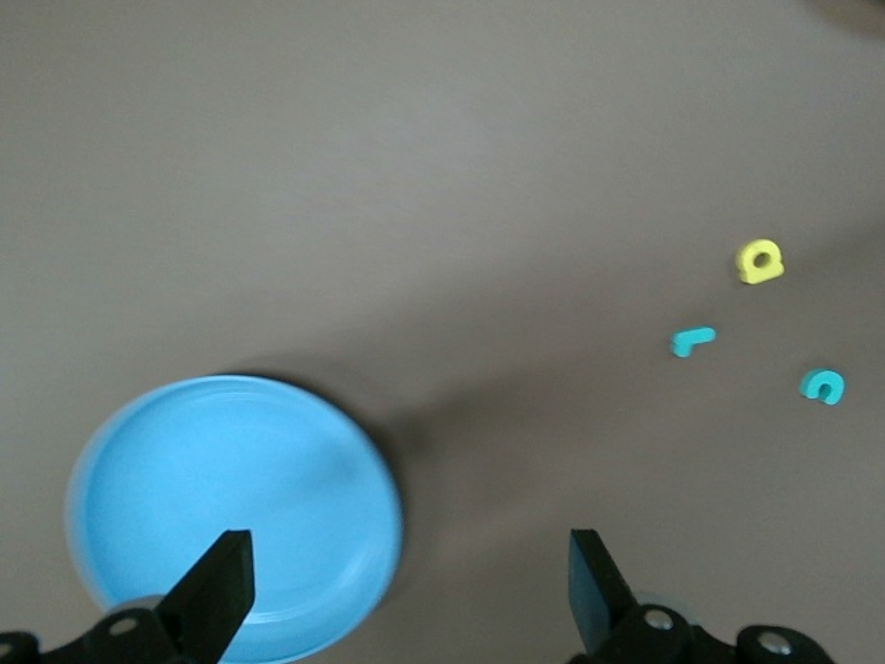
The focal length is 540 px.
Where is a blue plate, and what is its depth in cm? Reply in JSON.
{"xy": [210, 455], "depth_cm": 34.0}
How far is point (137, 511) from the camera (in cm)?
34.2
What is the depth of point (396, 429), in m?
0.348
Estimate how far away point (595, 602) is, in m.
0.121
